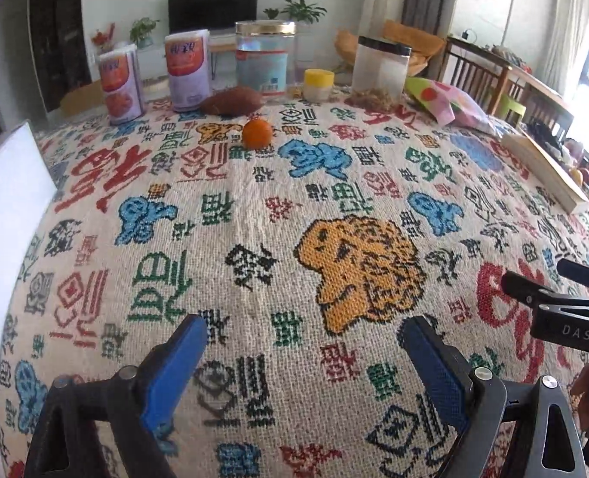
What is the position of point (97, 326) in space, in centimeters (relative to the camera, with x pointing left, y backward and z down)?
(13.0, -13.1, 5.6)

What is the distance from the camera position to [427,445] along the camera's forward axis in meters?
0.098

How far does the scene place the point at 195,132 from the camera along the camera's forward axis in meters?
0.287

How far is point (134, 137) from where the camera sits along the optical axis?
28.5cm

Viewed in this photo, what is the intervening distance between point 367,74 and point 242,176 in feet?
0.881

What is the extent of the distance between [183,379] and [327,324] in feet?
0.292

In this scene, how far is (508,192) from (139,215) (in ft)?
1.352

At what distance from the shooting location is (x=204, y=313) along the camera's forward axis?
5.81 inches

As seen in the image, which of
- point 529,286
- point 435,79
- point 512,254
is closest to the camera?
point 529,286

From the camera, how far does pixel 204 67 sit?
29.2 cm

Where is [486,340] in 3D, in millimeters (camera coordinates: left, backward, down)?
(-131, -137, 70)

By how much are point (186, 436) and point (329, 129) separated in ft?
1.076

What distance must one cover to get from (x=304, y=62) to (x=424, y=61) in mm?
1204

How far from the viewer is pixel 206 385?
11.9 centimetres

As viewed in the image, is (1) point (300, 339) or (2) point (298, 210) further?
(2) point (298, 210)

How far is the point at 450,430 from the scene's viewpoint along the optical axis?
101 mm

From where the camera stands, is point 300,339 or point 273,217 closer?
point 300,339

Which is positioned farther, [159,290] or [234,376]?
[159,290]

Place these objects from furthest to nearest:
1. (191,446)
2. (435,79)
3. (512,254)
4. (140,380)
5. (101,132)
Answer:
(435,79)
(101,132)
(512,254)
(191,446)
(140,380)

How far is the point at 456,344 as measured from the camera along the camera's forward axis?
13.7 centimetres

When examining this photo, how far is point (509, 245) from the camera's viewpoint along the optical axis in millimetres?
194

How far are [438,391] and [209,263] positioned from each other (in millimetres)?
150

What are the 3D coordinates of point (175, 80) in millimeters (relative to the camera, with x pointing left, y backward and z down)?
(163, -289, -216)
